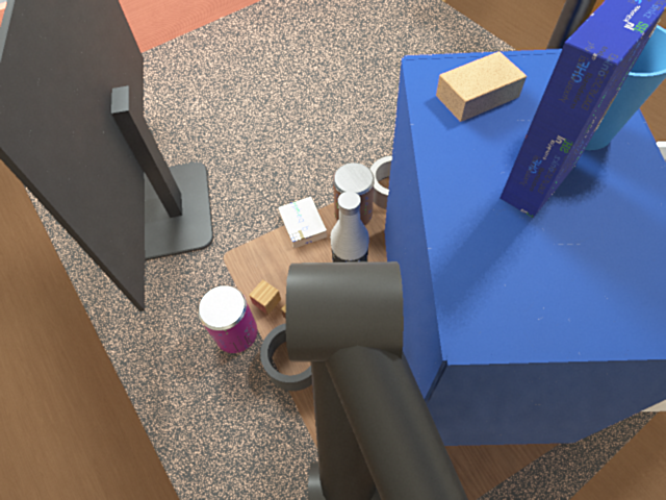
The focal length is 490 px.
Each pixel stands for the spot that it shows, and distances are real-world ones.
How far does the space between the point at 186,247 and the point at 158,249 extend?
53mm

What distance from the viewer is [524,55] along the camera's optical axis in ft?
1.945

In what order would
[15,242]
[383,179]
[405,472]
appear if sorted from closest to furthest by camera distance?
1. [405,472]
2. [383,179]
3. [15,242]

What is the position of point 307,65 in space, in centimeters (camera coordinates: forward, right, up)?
(118.8, -6.2, 45.2)

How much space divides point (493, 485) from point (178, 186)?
2.544ft

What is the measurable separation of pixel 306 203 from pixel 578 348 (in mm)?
616

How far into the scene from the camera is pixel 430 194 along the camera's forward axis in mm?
489

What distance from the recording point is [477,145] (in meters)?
0.520

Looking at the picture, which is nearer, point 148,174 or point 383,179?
point 148,174

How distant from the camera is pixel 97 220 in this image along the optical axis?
1.940 feet

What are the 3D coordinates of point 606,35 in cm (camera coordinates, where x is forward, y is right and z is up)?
(33.4, 18.8, 14.7)

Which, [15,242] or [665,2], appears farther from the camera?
[15,242]

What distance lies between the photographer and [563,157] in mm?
398

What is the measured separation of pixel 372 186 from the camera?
0.849 metres

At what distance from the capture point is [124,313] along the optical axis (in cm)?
85.8

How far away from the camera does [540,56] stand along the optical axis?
0.591 metres

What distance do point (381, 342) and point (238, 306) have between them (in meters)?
0.420

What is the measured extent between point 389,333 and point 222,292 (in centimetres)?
45.0

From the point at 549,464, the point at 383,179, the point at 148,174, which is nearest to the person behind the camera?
the point at 549,464

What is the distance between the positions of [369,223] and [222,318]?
1.157ft

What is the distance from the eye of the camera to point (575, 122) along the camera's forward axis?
0.368m

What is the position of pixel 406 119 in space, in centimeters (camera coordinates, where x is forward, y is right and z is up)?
(57.3, 8.7, 15.4)

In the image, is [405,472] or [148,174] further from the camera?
[148,174]
